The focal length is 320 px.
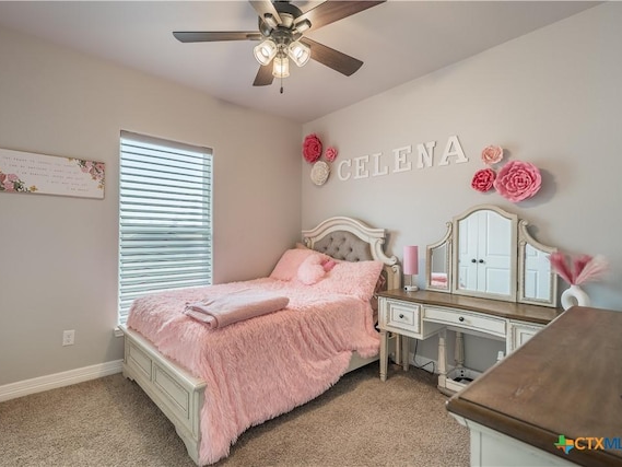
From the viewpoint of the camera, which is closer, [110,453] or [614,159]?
[110,453]

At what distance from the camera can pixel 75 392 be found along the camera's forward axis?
7.40ft

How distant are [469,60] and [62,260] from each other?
3514mm

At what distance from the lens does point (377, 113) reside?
3149 millimetres

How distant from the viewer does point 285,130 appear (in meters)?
3.79

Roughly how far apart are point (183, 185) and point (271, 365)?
1.96 meters

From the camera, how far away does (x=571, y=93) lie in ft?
6.95

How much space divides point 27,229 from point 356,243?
2.68 meters

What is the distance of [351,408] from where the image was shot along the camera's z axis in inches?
83.8

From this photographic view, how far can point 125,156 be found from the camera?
2.66 m

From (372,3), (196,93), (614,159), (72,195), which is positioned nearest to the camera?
(372,3)

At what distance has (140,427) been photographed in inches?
73.6

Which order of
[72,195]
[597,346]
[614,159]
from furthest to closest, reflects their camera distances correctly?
[72,195] > [614,159] > [597,346]

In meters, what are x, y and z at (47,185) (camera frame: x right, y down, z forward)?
(-1.95, -0.35, 2.26)

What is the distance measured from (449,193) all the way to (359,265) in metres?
0.98

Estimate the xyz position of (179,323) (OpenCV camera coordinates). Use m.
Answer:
(-0.79, 0.54, 1.86)

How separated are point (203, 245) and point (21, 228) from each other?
4.57 feet

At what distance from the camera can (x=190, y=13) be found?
197 cm

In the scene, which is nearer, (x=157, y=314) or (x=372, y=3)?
(x=372, y=3)

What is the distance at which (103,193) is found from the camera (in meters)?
2.51

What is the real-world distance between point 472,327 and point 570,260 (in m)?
0.77

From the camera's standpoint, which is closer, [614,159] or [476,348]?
[614,159]

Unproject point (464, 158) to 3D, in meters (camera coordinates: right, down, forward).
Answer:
(1.22, -0.60, 2.58)
